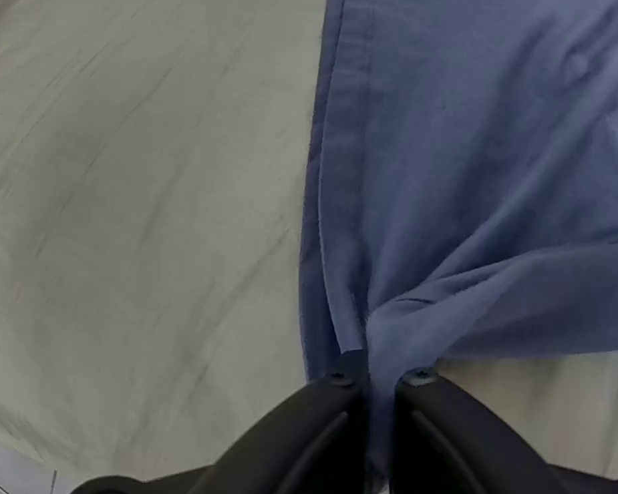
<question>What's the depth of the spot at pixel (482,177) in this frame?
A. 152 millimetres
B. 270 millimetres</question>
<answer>A. 152 millimetres</answer>
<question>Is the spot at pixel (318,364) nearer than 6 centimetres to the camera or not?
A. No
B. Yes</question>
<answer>A. No</answer>
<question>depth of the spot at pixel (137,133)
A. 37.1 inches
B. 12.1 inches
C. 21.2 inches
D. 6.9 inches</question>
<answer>D. 6.9 inches</answer>
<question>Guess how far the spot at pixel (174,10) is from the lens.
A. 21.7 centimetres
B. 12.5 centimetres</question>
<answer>A. 21.7 centimetres</answer>
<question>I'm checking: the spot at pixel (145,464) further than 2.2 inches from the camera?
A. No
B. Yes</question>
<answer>B. Yes</answer>
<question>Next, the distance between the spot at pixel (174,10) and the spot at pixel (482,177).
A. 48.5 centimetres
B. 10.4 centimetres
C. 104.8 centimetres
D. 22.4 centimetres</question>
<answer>D. 22.4 centimetres</answer>
